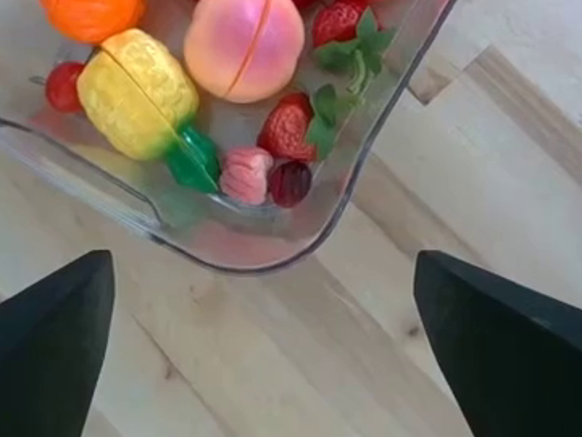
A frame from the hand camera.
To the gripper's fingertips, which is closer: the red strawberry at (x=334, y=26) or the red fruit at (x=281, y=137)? red fruit
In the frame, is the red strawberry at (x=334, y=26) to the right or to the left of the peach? right
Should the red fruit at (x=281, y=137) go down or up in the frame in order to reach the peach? up
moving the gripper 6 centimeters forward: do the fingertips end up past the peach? no
